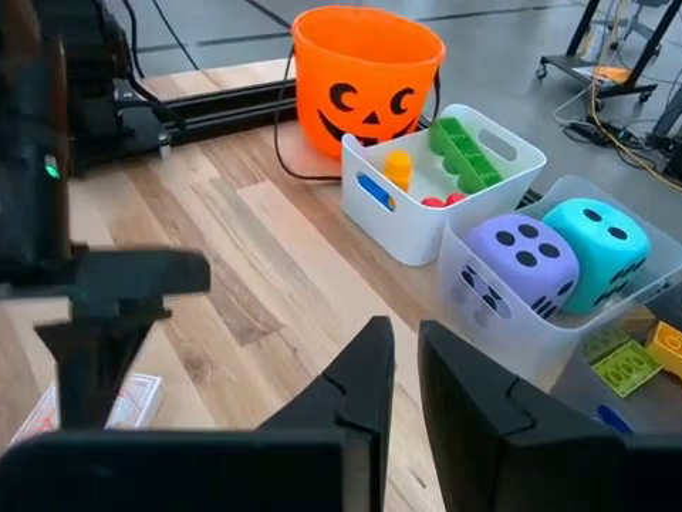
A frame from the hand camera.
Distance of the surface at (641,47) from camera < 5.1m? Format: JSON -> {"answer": true}
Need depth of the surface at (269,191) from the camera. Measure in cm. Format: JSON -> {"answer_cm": 51.6}
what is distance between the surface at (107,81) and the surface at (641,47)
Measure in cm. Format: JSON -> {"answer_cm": 402.3}
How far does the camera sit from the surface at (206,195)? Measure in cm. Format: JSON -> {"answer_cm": 49.6}
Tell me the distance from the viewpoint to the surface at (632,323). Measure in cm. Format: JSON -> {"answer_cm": 40.2}
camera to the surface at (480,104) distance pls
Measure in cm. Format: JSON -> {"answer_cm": 285.5}
